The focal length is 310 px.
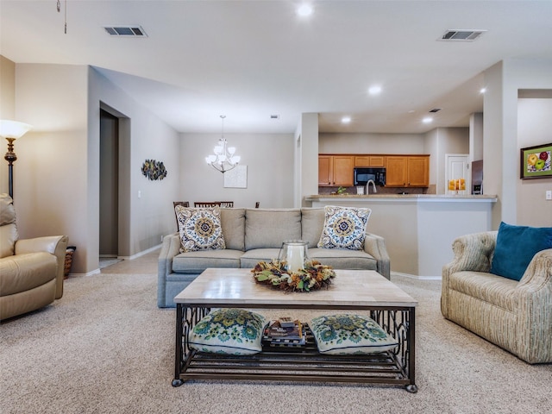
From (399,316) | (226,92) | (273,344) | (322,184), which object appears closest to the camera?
(273,344)

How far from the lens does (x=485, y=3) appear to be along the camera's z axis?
2645mm

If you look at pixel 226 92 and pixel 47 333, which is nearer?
pixel 47 333

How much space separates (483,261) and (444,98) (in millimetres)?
3699

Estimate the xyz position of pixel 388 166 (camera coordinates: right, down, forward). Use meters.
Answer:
(2.84, -1.03, 7.72)

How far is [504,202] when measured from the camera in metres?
3.76

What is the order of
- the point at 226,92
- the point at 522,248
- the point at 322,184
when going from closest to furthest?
the point at 522,248 < the point at 226,92 < the point at 322,184

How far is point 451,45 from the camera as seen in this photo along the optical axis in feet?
11.1

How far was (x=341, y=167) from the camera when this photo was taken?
7695 mm

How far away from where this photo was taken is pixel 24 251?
2.76m

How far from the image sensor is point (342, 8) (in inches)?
108

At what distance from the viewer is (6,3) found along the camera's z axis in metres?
2.73

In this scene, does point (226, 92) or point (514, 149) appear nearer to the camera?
point (514, 149)

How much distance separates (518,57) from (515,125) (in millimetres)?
817

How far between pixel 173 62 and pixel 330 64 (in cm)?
199

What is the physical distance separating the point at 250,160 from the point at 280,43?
191 inches

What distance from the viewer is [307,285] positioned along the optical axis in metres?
1.72

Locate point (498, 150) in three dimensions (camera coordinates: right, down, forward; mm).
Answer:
(2765, -703, 3812)

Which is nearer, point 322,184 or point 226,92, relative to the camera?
point 226,92

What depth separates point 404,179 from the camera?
773 centimetres

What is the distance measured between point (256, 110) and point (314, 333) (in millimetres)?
4963

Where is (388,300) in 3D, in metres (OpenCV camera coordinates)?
(0.58, 0.48, 1.57)

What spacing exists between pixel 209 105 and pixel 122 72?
5.56 ft
